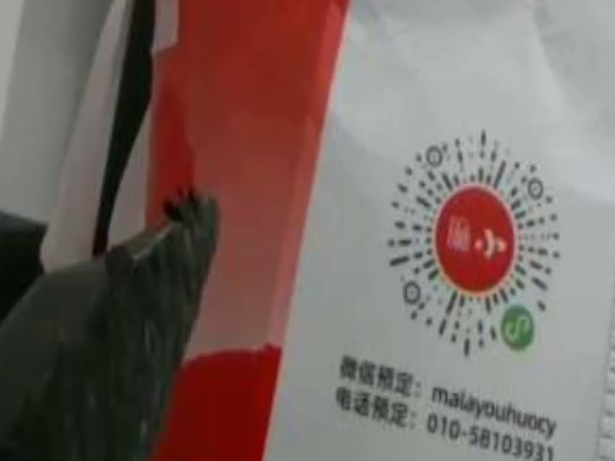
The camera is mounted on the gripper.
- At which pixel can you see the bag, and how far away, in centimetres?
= x=557, y=345, 18.0 cm
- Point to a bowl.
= Bowl not visible
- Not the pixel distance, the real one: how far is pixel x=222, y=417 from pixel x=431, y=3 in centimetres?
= 10.5
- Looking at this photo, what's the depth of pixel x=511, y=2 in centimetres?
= 19.3
